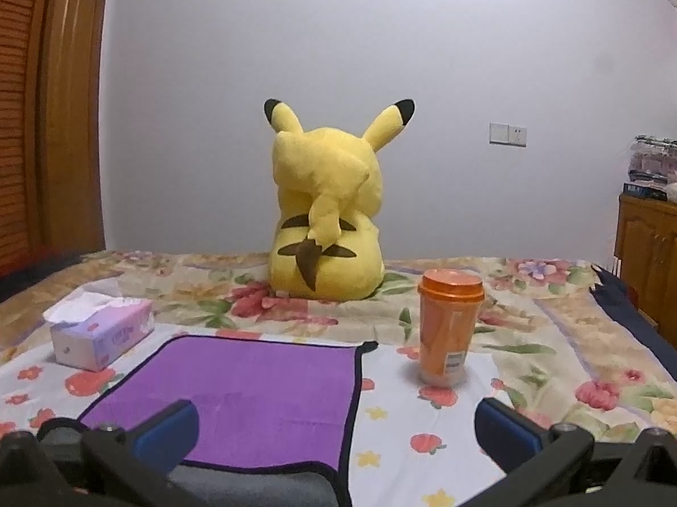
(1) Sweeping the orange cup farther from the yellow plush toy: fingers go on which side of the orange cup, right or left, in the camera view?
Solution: left
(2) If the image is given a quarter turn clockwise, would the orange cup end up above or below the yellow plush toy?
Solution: below
